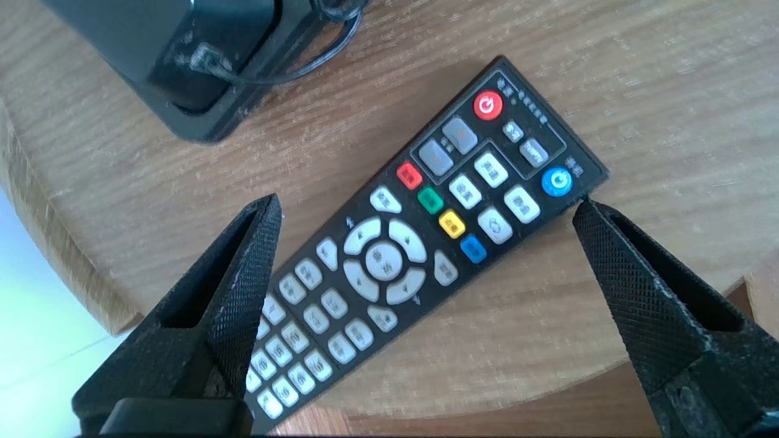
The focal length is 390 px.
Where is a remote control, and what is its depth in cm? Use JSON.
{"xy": [496, 166], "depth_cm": 12.5}
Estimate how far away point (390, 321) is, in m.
0.150
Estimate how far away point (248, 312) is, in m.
0.086
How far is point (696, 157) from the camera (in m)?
0.122
